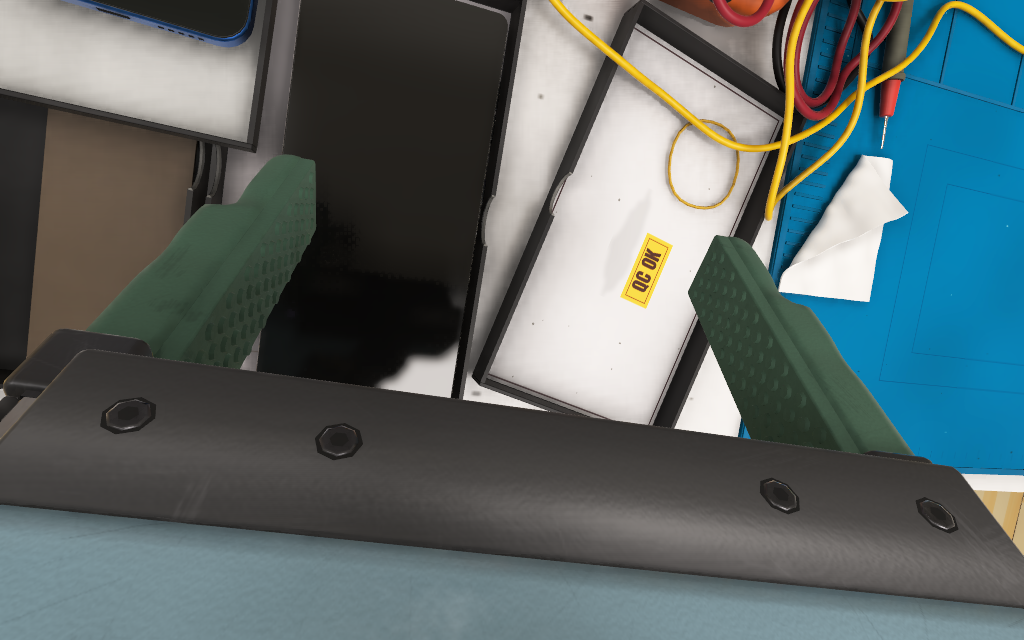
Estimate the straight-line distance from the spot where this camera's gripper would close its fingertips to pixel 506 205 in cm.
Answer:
10.0

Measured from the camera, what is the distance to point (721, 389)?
0.956 feet

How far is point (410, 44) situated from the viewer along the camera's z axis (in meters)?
0.216

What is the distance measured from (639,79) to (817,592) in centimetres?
22.6

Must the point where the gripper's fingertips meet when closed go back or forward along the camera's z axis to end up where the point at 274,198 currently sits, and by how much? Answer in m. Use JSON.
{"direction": "back", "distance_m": 0.031}

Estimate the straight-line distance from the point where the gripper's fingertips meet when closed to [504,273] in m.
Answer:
0.100

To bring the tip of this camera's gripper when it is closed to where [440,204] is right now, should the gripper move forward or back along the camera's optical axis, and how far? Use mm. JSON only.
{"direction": "forward", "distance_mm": 76}

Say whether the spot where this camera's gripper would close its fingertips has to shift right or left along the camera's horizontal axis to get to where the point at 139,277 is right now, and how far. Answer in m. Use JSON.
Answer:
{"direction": "left", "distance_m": 0.062}

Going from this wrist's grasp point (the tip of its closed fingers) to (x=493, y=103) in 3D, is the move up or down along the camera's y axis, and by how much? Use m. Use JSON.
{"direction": "up", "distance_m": 0.064}

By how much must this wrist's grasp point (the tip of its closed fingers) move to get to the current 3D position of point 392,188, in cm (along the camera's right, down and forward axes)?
(-4.8, -2.8, 7.0)

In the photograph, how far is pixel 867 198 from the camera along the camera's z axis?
0.279m

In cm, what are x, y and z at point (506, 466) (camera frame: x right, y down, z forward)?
(-0.1, 1.6, 6.1)

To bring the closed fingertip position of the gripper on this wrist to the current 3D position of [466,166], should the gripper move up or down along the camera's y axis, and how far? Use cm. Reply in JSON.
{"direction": "up", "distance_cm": 3.8}

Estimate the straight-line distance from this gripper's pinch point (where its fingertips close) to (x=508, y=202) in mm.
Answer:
100

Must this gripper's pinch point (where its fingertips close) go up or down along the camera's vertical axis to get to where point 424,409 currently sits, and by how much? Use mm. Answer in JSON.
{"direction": "down", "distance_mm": 34}

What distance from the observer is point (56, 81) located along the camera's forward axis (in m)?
0.179

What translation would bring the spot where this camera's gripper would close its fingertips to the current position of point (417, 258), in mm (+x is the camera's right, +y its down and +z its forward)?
(-39, -1, 76)

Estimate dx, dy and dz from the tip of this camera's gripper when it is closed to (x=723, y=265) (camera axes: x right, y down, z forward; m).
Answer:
(0.053, 0.010, -0.007)

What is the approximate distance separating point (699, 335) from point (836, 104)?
0.127 metres
